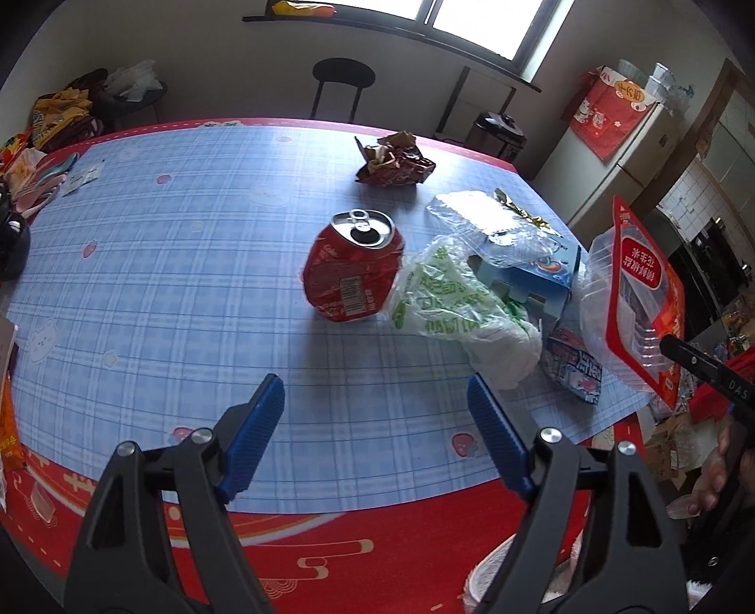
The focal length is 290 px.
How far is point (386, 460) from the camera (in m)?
0.222
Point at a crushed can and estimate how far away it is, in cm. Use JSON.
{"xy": [352, 269], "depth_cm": 23.0}
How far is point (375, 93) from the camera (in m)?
1.108
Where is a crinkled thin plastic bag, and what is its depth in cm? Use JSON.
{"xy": [460, 314], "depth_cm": 25.6}
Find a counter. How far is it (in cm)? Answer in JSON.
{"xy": [189, 284], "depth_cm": 25.6}
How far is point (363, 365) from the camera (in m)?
0.265
